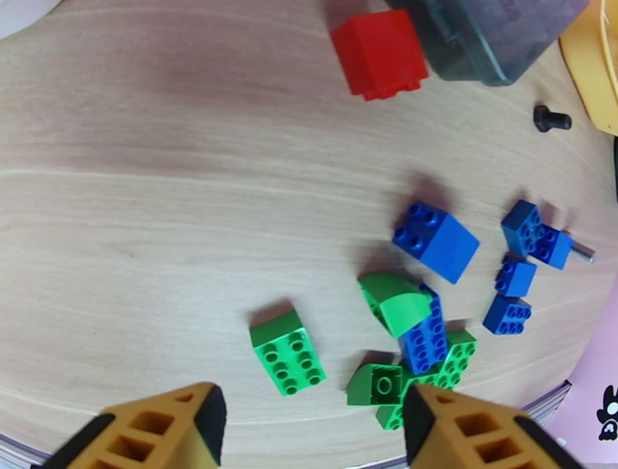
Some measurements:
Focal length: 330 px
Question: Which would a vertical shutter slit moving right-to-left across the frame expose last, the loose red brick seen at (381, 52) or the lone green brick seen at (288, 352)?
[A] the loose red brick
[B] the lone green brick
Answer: [B] the lone green brick

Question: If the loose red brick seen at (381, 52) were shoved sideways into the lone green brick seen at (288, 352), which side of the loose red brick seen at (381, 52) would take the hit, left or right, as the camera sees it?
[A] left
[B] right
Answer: [A] left

